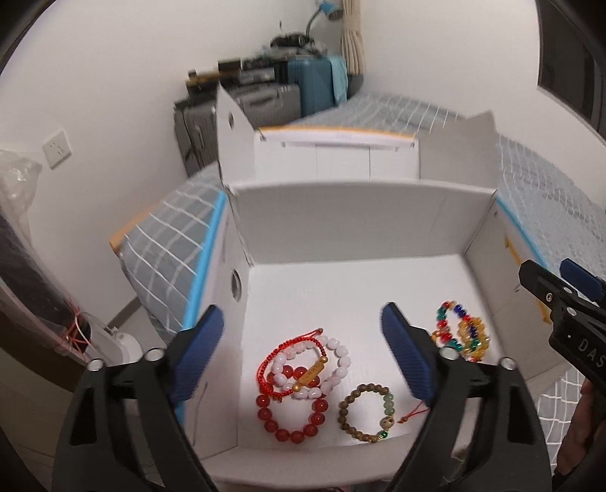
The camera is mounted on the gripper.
Looking at this photo, what's the depth of point (x=150, y=397) in inches? Reply in plain English.
Point (x=150, y=397) appears at a camera distance of 1.9 in.
Of point (x=447, y=195) and point (x=400, y=65), which one is farther from the camera? Reply in plain English.
For point (x=400, y=65) versus point (x=447, y=195), the deeper object is point (x=400, y=65).
Compute the norm of the vector from point (x=447, y=195) to point (x=150, y=397). Measure in inches. Reply in plain English.
The direct distance between point (x=447, y=195) and point (x=150, y=397) works out to 11.9 in.
Check which of point (x=266, y=50) and point (x=228, y=439) is farther from the camera. Reply in plain English.
Between point (x=266, y=50) and point (x=228, y=439), the more distant from the lens is point (x=266, y=50).
Depth of point (x=220, y=207) from the viewer in inches? Reply in plain English.
The camera sees point (x=220, y=207) at a depth of 7.7 in.
